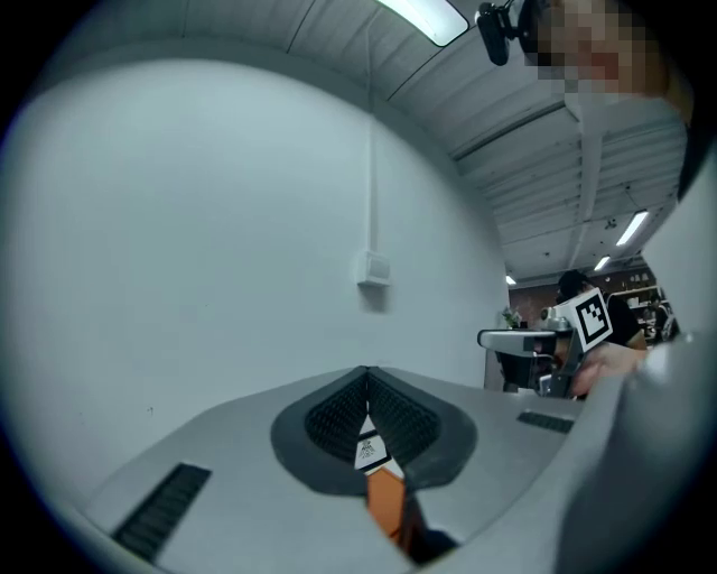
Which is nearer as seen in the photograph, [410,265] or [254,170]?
[254,170]

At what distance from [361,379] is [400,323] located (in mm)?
458

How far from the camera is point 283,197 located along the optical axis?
381mm

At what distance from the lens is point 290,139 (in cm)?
40.4

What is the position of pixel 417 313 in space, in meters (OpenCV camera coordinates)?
(0.206, 0.095, 0.588)

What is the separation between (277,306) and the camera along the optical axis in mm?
345

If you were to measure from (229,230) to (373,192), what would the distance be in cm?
46.5

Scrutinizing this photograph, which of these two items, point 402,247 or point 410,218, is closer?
point 402,247

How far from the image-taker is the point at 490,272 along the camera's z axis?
1174mm

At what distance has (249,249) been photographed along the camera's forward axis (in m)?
0.33

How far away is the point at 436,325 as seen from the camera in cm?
64.4

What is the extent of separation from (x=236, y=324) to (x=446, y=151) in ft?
6.00

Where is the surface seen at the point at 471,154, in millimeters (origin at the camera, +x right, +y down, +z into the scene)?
(983, -1177, 1109)

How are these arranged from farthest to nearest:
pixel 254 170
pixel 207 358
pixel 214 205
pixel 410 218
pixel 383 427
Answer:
pixel 410 218, pixel 254 170, pixel 214 205, pixel 207 358, pixel 383 427

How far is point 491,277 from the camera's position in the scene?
118.4 centimetres

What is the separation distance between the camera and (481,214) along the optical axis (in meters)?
1.33

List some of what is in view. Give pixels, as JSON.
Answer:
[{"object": "wall", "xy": [168, 224]}]

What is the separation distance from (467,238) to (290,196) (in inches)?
42.30
